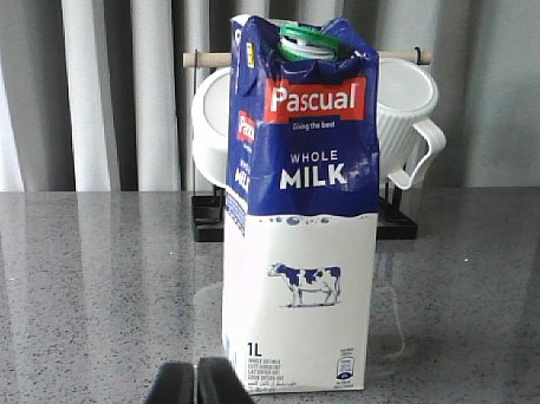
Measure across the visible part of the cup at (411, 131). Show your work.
True size ~ 11.2 cm
Edges: (411, 63), (411, 186)
Size in pixels = 186 - 63 = 123 px
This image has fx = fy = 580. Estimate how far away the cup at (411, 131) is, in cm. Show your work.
Distance = focal length * true size / size in pixels = 580 * 11.2 / 123 = 52.8 cm
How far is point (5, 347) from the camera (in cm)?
38.3
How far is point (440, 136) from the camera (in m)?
0.513
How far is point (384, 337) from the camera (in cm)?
39.3
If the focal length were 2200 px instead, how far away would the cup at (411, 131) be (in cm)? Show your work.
Distance = focal length * true size / size in pixels = 2200 * 11.2 / 123 = 200.3 cm
